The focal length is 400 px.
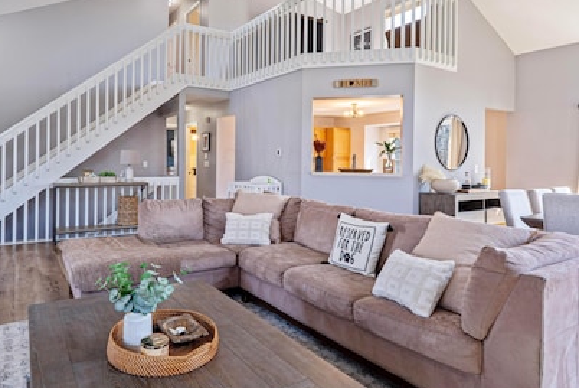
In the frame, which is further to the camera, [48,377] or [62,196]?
[62,196]

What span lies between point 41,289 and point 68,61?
456 cm

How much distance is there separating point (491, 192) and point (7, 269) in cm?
644

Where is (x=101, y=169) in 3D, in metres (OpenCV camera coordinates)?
(-3.39, -0.44, 6.82)

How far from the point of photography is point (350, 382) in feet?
5.18

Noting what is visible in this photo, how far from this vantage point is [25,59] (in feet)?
19.9

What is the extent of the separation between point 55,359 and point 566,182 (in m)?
7.93

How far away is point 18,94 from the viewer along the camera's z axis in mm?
6057

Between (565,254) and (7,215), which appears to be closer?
(565,254)

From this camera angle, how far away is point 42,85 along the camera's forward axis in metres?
6.26

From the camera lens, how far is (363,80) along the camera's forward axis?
5915 millimetres

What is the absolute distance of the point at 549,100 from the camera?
7.44 meters

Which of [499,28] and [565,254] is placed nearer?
[565,254]

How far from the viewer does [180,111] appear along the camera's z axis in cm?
682

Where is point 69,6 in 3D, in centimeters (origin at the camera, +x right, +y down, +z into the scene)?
(-388, -331, 640)

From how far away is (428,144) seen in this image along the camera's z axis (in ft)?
20.0

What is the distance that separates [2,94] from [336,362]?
653 centimetres

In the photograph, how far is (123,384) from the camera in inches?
57.7

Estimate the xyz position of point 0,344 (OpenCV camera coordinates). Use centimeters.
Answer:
(-197, 102, 258)

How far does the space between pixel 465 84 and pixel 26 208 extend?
7.02 meters

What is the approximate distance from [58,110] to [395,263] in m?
5.35

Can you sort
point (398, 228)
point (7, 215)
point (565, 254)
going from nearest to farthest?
point (565, 254), point (398, 228), point (7, 215)

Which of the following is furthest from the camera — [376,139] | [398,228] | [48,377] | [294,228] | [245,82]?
[376,139]
